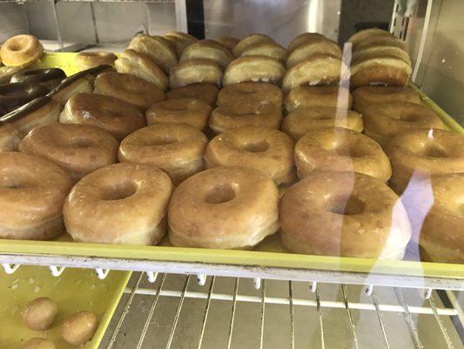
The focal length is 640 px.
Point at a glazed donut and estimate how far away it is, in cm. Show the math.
Location: (344, 217)
Edges: (279, 208), (410, 226)
Size in the image = sqrt((410 - 279)**2 + (226 - 208)**2) = 132 px
Real size ~ 10.1 cm
Distance = focal length * real size / size in the image = 640 * 10.1 / 132 = 49.0 cm
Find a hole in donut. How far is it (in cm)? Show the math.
Location: (346, 205)
Edges: (327, 204), (363, 206)
Size in the image = sqrt((363 - 327)**2 + (206 - 204)**2) = 36 px
Real size ~ 2.9 cm
Distance = focal length * real size / size in the image = 640 * 2.9 / 36 = 51.6 cm
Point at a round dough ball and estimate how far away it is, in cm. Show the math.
Location: (40, 313)
Edges: (26, 325), (54, 301)
Size in the image = sqrt((54 - 26)**2 + (325 - 301)**2) = 37 px
Real size ~ 3.1 cm
Distance = focal length * real size / size in the image = 640 * 3.1 / 37 = 53.6 cm
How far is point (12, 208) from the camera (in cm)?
50.1
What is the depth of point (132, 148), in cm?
58.0
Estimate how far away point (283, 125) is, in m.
0.65
